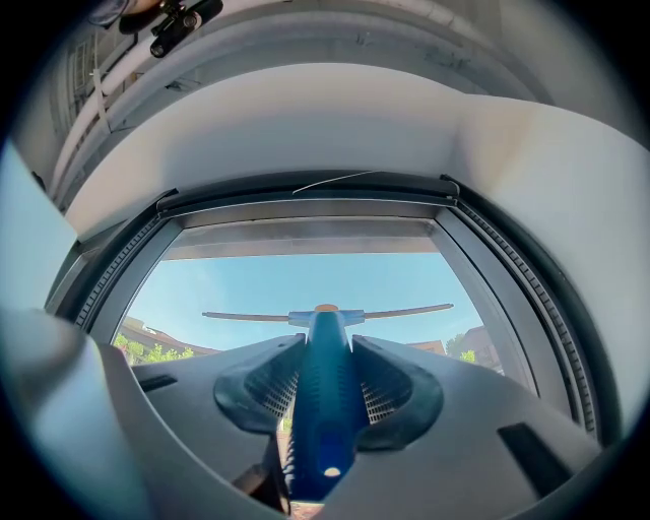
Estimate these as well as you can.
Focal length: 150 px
the spot at 298,170 z distance from camera (metres) = 0.369
distance camera to the spot at 378,396 (metres) = 0.071
the spot at 208,182 vs the spot at 311,361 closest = spot at 311,361
